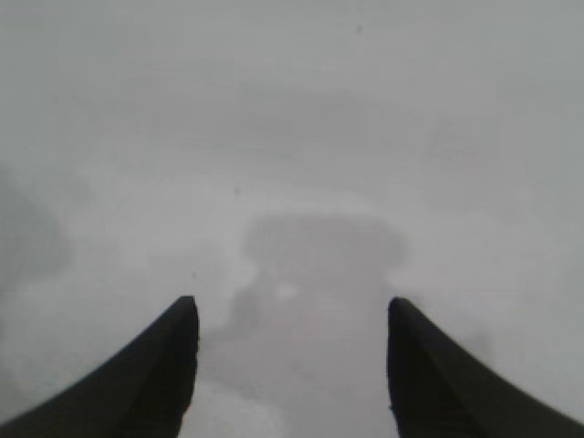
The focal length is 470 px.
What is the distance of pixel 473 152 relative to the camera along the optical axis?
0.283m

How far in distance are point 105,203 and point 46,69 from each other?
10.2 centimetres

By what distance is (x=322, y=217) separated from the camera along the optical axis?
28.0cm

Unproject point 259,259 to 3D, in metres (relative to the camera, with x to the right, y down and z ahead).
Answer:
(-0.021, 0.030, 0.277)

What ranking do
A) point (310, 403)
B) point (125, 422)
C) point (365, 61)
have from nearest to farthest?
point (125, 422) < point (310, 403) < point (365, 61)

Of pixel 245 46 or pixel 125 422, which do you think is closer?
pixel 125 422

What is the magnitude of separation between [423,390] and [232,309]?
0.190 meters

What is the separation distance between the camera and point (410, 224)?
0.906ft

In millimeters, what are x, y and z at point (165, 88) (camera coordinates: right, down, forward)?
(-84, -78, 304)

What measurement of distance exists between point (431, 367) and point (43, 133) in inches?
11.54

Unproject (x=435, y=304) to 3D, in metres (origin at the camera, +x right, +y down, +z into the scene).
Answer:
(0.080, 0.054, 0.266)

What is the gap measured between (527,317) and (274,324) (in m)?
0.141

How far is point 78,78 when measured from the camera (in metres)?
0.309

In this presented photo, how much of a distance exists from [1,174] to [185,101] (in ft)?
0.406

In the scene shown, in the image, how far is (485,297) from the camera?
265 mm

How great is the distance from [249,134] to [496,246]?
16.2cm

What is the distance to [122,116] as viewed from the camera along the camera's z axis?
0.991ft

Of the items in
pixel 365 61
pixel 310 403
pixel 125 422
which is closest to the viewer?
pixel 125 422

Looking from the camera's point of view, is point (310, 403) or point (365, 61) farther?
point (365, 61)

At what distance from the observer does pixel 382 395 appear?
10.14 inches

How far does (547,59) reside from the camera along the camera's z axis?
0.293 m

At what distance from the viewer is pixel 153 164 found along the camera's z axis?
294 millimetres

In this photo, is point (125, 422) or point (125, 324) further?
point (125, 324)
